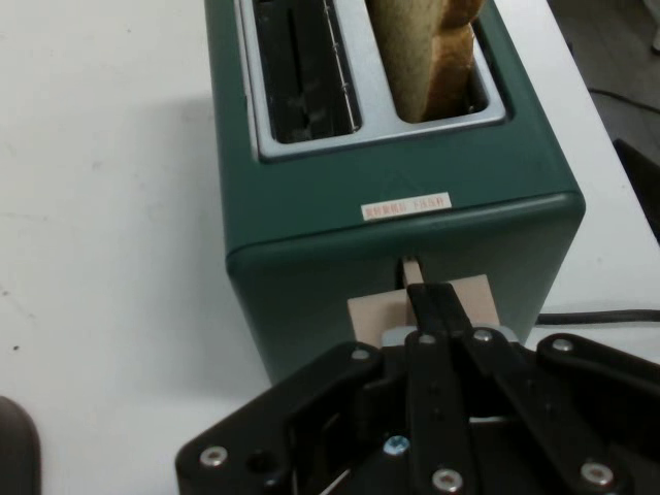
line length the lever plate at x=372, y=309 to the bread at x=428, y=51 ... 0.11 meters
estimated 3D distance, the spot at pixel x=61, y=367 to the spot at pixel x=627, y=47 ... 1.24 meters
depth separation the spot at pixel x=402, y=459 to the bread at x=428, y=51 ... 0.14 meters
the lever plate at x=372, y=309 distance from viewpoint ... 0.21 meters
